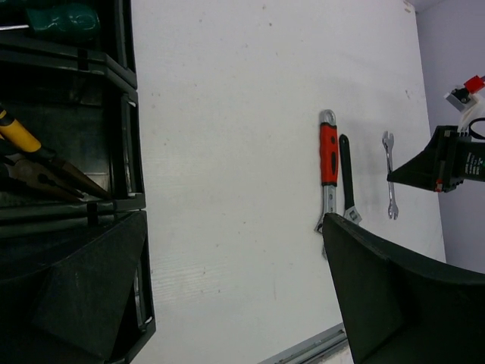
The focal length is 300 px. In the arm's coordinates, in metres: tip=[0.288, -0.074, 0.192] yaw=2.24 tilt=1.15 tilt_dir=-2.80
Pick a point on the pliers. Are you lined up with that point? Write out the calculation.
Pliers: pixel (32, 166)
Spot straight below the gripper: (129, 227)
Error right in the picture ~ -0.087 m
Error up in the picture ~ 0.046 m
Picture right, in the arm's axes = (cos(yaw), sin(yaw)) = (cos(2.24), sin(2.24)) = (-0.620, 0.784)
Picture up, in the arm's axes = (-sin(yaw), cos(yaw)) = (-0.784, -0.620)
Move = error right * picture right + error up * picture up = -0.087 * (-0.620, 0.784) + 0.046 * (-0.784, -0.620) = (0.018, -0.097) m
Goal = tip + move = (0.288, -0.074) + (0.018, -0.097) = (0.306, -0.171) m
Length of the move = sqrt(0.018**2 + (-0.097)**2) = 0.099 m
Lined up (within 0.02 m)? 0.099 >= 0.02, so no
